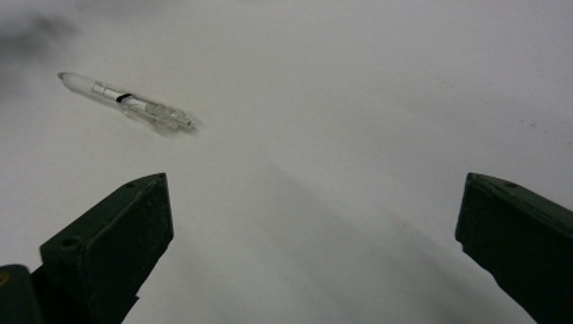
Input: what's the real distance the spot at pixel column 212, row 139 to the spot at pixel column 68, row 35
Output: Close to 226 millimetres.
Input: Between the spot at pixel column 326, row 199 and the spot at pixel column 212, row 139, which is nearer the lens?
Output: The spot at pixel column 326, row 199 is nearer.
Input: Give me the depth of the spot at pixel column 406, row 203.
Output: It's roughly 132 millimetres from the lens.
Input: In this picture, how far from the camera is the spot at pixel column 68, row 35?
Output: It's roughly 281 millimetres from the lens.
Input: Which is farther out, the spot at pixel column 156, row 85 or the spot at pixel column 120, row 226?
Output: The spot at pixel column 156, row 85, by depth.
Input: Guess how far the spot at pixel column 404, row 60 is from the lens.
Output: Around 178 millimetres.
